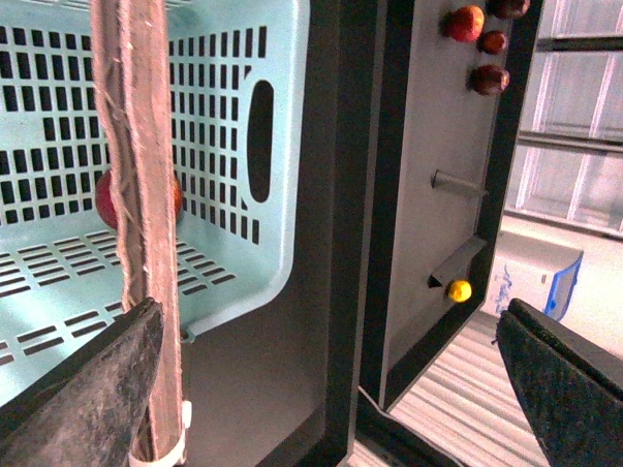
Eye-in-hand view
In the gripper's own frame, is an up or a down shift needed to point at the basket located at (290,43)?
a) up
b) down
a

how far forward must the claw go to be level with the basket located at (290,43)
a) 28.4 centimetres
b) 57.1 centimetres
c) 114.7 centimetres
a

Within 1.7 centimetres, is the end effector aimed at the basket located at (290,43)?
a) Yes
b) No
b

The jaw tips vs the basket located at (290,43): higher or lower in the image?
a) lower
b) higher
a

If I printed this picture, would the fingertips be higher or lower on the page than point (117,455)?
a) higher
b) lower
a

